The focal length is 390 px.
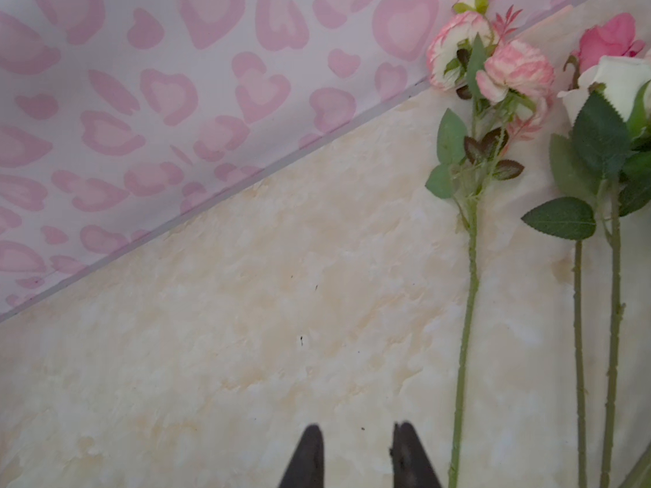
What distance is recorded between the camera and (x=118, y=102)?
43.5 cm

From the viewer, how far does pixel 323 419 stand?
0.317 m

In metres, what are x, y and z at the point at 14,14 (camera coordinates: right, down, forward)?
(-0.276, -0.194, 0.362)

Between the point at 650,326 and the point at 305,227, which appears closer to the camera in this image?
the point at 650,326

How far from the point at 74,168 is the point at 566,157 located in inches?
20.89

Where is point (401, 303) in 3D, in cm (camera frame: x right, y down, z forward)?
(6.5, 4.6, 32.8)

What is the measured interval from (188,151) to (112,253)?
0.640 feet

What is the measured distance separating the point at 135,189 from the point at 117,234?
0.093 meters

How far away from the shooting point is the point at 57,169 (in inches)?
19.33

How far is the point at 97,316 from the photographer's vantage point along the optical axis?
52.7 centimetres

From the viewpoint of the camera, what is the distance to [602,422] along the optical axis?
0.229 meters

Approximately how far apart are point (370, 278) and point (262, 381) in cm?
13.1

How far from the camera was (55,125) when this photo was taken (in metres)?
0.446

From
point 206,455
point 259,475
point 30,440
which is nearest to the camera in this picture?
point 259,475

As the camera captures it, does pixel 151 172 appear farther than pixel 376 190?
Yes

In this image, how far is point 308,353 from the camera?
1.153ft

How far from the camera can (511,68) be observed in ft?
1.016

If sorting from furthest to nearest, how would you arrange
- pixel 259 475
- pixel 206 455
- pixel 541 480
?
pixel 206 455, pixel 259 475, pixel 541 480

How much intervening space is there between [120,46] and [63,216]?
0.259 m

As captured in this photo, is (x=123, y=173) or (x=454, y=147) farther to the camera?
(x=123, y=173)

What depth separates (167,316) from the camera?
463mm

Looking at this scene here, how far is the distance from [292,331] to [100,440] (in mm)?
235

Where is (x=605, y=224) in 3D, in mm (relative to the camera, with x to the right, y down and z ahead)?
(193, -12, 252)
